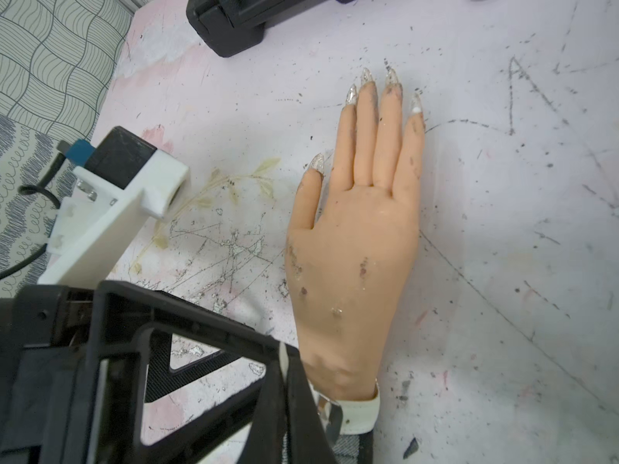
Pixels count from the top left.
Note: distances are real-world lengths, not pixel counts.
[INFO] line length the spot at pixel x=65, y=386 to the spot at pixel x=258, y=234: 18 cm
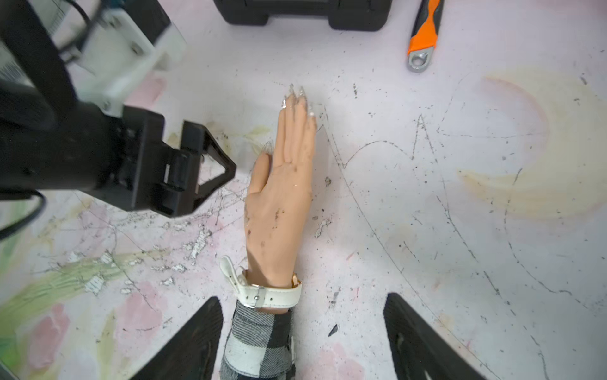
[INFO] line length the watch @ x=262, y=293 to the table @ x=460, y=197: 21 cm
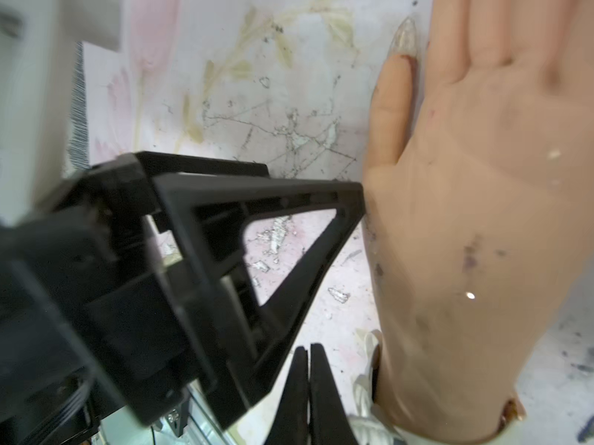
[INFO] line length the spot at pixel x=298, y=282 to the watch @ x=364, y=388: 7 cm
